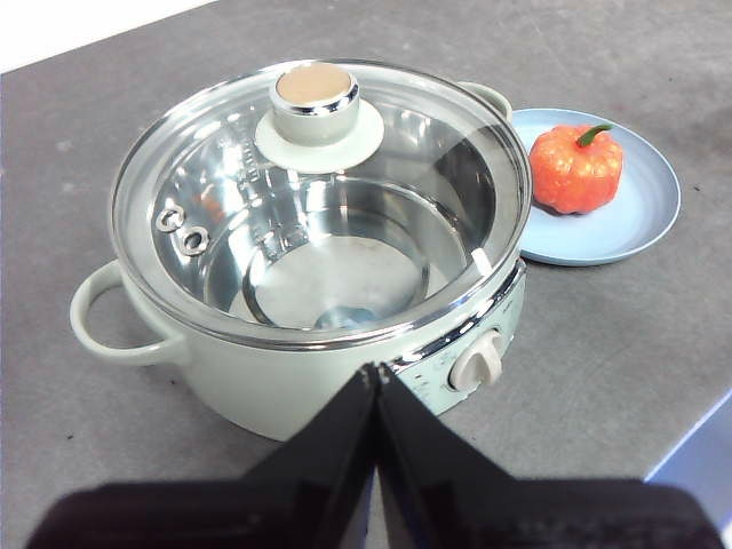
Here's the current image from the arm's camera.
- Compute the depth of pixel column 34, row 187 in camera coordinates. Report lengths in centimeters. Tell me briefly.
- The z-distance from the camera to pixel column 34, row 187 is 52.0 centimeters.
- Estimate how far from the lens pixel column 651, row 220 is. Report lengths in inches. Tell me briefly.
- The camera sees pixel column 651, row 220 at a depth of 17.6 inches.
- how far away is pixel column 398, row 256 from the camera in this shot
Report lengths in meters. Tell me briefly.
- Pixel column 398, row 256 appears at a camera distance of 0.389 meters.
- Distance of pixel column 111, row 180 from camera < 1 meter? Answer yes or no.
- yes
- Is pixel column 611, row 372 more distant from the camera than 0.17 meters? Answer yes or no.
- yes
